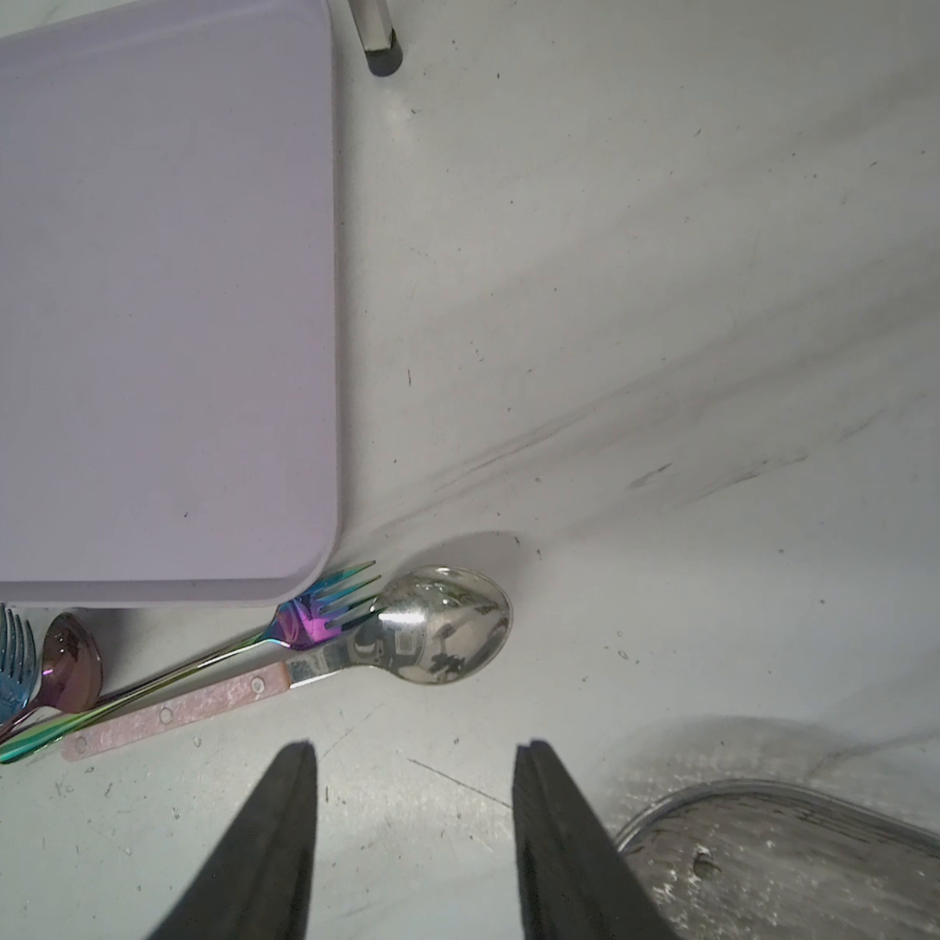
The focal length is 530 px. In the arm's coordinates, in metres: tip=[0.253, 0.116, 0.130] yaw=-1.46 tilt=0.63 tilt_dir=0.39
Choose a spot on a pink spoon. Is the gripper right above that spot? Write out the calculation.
Pink spoon: at (440, 622)
Spot straight below the gripper: (475, 665)
Offset right in the image ≈ -0.012 m
Offset up in the image ≈ 0.013 m
Image right, in the arm's axes = (cos(yaw), sin(yaw)) = (cos(-1.46), sin(-1.46)) = (0.111, -0.994)
Image up, in the arm's axes = (-sin(yaw), cos(yaw)) = (0.994, 0.111)
Move = offset right × image right + offset up × image up = -0.012 × (0.111, -0.994) + 0.013 × (0.994, 0.111) = (0.012, 0.013) m
Target = tip + move = (0.253, 0.116) + (0.012, 0.013) = (0.265, 0.129) m
Distance to move = √(0.012² + 0.013²) = 0.018 m
Lined up (within 0.02 m)? 0.018 < 0.02, so yes
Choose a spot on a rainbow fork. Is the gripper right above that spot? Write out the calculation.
Rainbow fork: at (309, 622)
Spot straight below the gripper: (475, 665)
Offset right in the image ≈ -0.069 m
Offset up in the image ≈ 0.009 m
Image right, in the arm's axes = (cos(yaw), sin(yaw)) = (cos(-1.46), sin(-1.46)) = (0.111, -0.994)
Image up, in the arm's axes = (-sin(yaw), cos(yaw)) = (0.994, 0.111)
Move = offset right × image right + offset up × image up = -0.069 × (0.111, -0.994) + 0.009 × (0.994, 0.111) = (0.001, 0.070) m
Target = tip + move = (0.253, 0.116) + (0.001, 0.070) = (0.254, 0.186) m
Distance to move = √(0.001² + 0.070²) = 0.070 m
Lined up (within 0.02 m)? 0.070 ≥ 0.02, so no
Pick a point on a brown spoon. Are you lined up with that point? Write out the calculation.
Brown spoon: at (70, 662)
Spot straight below the gripper: (475, 665)
Offset right in the image ≈ -0.178 m
Offset up in the image ≈ -0.010 m
Image right, in the arm's axes = (cos(yaw), sin(yaw)) = (cos(-1.46), sin(-1.46)) = (0.111, -0.994)
Image up, in the arm's axes = (-sin(yaw), cos(yaw)) = (0.994, 0.111)
Move = offset right × image right + offset up × image up = -0.178 × (0.111, -0.994) + (-0.010) × (0.994, 0.111) = (-0.030, 0.176) m
Target = tip + move = (0.253, 0.116) + (-0.030, 0.176) = (0.223, 0.292) m
Distance to move = √((-0.030)² + 0.176²) = 0.179 m
Lined up (within 0.02 m)? 0.179 ≥ 0.02, so no
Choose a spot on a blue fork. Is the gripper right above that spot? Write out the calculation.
Blue fork: at (1, 692)
Spot straight below the gripper: (475, 665)
Offset right in the image ≈ -0.222 m
Offset up in the image ≈ -0.027 m
Image right, in the arm's axes = (cos(yaw), sin(yaw)) = (cos(-1.46), sin(-1.46)) = (0.111, -0.994)
Image up, in the arm's axes = (-sin(yaw), cos(yaw)) = (0.994, 0.111)
Move = offset right × image right + offset up × image up = -0.222 × (0.111, -0.994) + (-0.027) × (0.994, 0.111) = (-0.051, 0.218) m
Target = tip + move = (0.253, 0.116) + (-0.051, 0.218) = (0.202, 0.334) m
Distance to move = √((-0.051)² + 0.218²) = 0.224 m
Lined up (within 0.02 m)? 0.224 ≥ 0.02, so no
